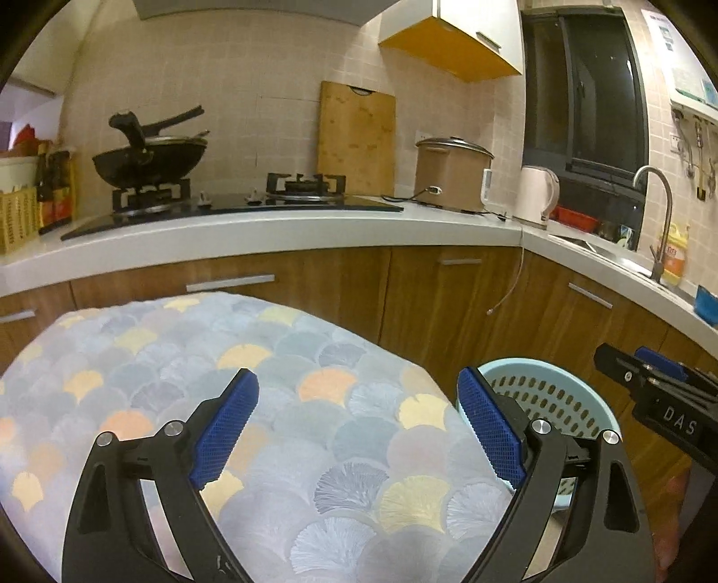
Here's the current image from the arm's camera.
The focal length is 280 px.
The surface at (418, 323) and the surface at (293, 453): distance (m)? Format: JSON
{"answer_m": 0.507}
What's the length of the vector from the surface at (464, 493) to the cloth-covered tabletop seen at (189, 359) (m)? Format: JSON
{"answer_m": 0.281}
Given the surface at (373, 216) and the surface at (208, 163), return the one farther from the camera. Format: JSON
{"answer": "surface at (208, 163)"}
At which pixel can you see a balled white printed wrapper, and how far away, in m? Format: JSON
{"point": null, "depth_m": null}
